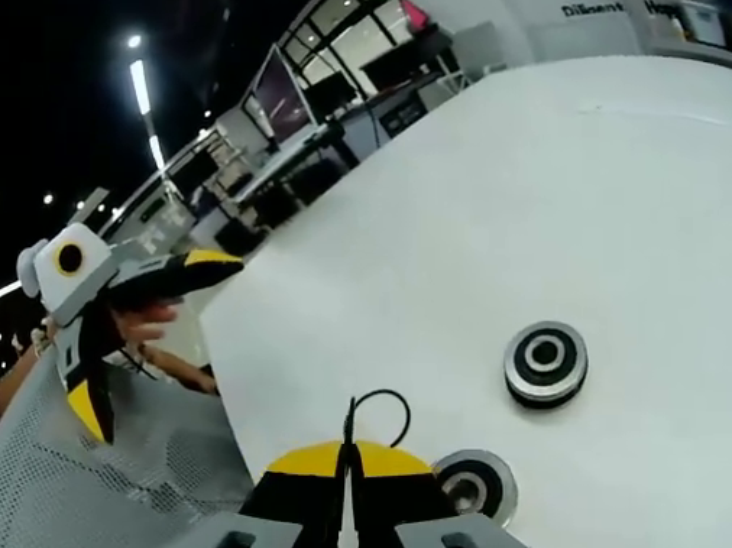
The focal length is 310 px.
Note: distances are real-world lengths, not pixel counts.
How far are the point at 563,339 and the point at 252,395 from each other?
0.241m

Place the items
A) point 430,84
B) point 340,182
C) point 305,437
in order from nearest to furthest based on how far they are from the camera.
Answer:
point 305,437 → point 340,182 → point 430,84

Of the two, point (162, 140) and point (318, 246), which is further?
point (162, 140)

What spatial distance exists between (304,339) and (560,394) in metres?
0.213

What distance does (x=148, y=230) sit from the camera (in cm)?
420.4

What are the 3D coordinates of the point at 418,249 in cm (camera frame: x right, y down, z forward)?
(4.8, -2.3, 27.7)

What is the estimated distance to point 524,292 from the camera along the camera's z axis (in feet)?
0.579

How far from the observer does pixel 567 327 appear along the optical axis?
0.123 metres

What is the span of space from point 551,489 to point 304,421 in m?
0.160

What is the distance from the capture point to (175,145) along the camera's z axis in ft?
13.551

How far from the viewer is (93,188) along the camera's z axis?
9.862 ft

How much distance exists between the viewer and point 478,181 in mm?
316

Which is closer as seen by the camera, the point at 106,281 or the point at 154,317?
the point at 106,281

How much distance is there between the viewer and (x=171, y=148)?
4100 mm

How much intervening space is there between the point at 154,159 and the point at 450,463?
5601 millimetres

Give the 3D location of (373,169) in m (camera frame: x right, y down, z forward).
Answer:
(0.017, -0.199, 0.561)

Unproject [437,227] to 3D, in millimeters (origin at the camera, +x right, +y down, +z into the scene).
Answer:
(69, -45, 287)

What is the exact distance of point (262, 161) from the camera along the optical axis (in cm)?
466.3

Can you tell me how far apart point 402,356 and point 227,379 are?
199 mm

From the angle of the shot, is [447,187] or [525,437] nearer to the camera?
[525,437]

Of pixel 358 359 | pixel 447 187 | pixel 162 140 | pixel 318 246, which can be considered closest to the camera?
pixel 358 359

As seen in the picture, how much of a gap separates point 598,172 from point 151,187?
5.679 meters

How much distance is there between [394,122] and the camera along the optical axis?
2.012m
